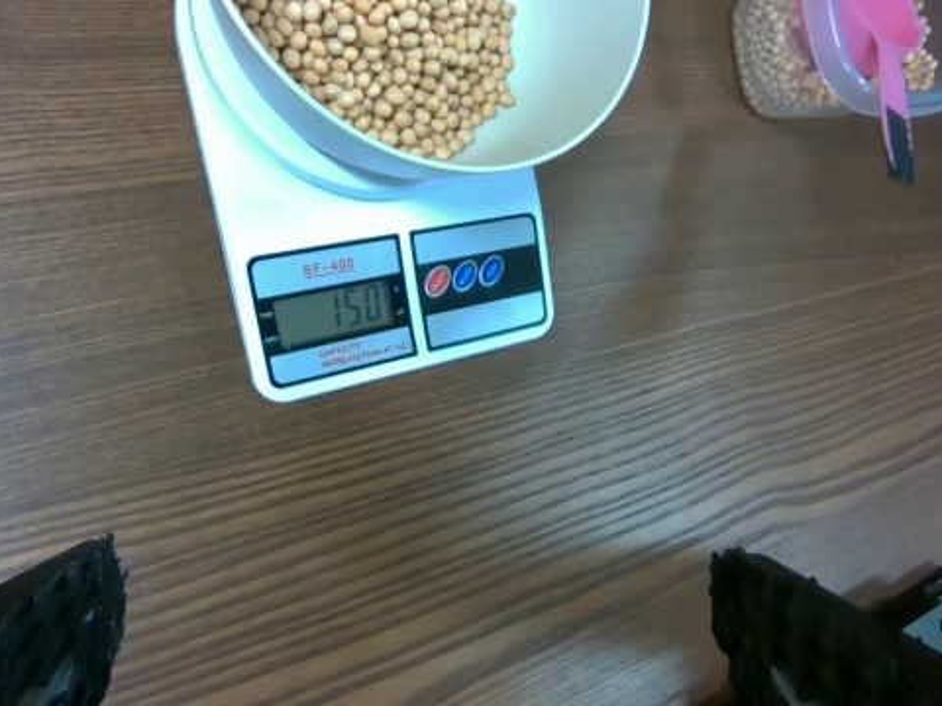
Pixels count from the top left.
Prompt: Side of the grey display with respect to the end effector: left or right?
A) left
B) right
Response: A) left

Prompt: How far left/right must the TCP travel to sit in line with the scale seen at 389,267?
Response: 1.9 cm left

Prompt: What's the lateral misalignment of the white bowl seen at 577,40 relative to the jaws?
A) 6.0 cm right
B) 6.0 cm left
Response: A) 6.0 cm right

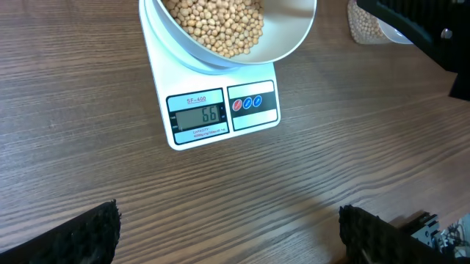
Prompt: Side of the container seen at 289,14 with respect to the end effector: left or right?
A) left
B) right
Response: B) right

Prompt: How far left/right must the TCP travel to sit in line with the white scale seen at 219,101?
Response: 2.0 cm left

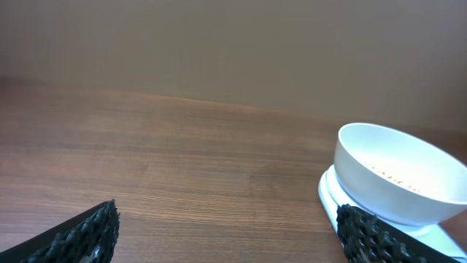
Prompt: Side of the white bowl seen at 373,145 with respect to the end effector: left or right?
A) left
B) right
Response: B) right

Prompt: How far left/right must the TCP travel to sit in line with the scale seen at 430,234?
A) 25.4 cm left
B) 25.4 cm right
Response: B) 25.4 cm right

